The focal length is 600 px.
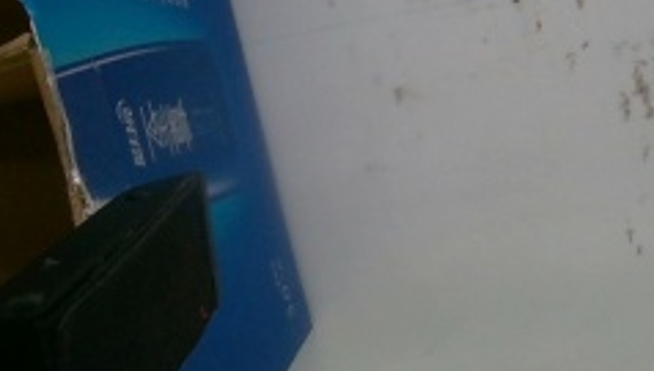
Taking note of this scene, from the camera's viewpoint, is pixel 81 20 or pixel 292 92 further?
pixel 292 92

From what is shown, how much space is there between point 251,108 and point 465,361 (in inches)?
7.13

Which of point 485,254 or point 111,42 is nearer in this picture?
point 111,42

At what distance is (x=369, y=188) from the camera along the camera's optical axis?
0.322 meters

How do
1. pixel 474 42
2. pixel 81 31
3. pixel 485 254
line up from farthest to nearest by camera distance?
pixel 485 254
pixel 474 42
pixel 81 31

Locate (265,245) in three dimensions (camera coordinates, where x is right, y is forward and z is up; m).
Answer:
(-0.028, 0.298, -0.029)

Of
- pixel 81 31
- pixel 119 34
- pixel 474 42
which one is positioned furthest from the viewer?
pixel 474 42

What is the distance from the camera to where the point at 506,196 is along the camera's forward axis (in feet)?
1.009

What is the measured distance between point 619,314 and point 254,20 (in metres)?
0.251

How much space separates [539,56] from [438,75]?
5.3 centimetres

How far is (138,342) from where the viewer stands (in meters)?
0.079

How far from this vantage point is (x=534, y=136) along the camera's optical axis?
0.978 ft

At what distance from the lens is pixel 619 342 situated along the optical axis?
0.311m

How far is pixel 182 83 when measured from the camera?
0.242 m

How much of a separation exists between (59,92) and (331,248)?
190 millimetres

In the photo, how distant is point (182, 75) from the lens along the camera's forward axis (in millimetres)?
243

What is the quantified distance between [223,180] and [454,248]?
130 mm

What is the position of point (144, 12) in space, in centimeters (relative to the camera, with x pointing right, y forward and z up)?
(-6.4, 22.1, 6.2)

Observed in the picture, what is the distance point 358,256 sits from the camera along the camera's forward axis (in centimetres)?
33.1

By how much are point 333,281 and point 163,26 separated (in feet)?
0.546

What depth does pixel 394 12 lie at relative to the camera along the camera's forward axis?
0.300 m

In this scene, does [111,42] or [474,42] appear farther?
[474,42]

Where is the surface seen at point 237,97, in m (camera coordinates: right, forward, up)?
(-0.042, 0.295, 0.043)
